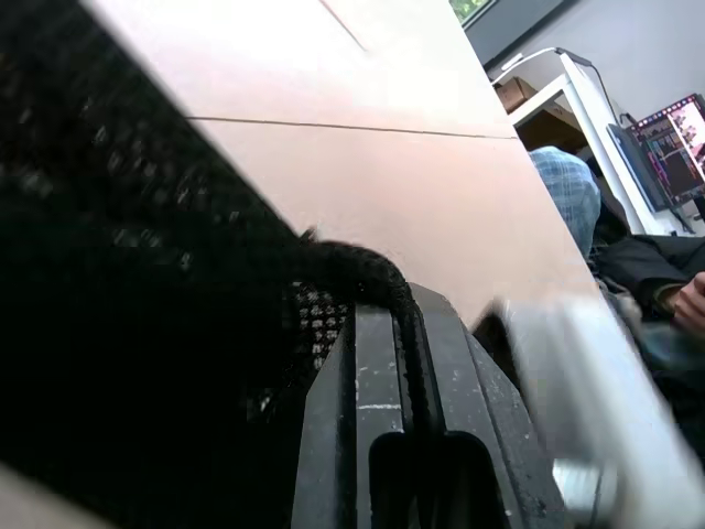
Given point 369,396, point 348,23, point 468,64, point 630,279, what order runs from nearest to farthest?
1. point 369,396
2. point 348,23
3. point 468,64
4. point 630,279

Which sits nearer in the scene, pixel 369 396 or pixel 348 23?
pixel 369 396

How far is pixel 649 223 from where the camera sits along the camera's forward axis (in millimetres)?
1075

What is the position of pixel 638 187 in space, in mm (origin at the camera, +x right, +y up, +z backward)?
(761, 210, -1140)

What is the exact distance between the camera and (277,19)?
33.8cm

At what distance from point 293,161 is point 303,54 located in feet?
0.389

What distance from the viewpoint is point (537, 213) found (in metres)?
0.545

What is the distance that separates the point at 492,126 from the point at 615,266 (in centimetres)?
51.4

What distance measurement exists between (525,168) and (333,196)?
410 millimetres

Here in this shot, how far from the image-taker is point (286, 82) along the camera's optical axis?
31.1 centimetres

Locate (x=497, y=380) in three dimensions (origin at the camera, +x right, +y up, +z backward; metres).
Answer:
(0.022, -0.018, -0.066)

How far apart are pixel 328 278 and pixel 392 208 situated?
23.8 centimetres

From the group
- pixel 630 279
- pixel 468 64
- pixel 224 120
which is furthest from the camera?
pixel 630 279

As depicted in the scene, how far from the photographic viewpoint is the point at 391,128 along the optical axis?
0.381m

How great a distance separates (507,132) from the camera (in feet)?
1.998

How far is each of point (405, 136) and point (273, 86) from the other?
0.138m

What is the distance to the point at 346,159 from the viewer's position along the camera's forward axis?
318 millimetres

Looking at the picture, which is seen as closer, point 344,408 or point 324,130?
point 344,408

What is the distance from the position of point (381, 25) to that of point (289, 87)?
0.209m

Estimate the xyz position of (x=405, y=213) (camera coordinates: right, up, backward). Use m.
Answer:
(0.041, 0.041, -0.336)

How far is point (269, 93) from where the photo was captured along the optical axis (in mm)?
293

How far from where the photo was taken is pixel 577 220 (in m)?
0.678
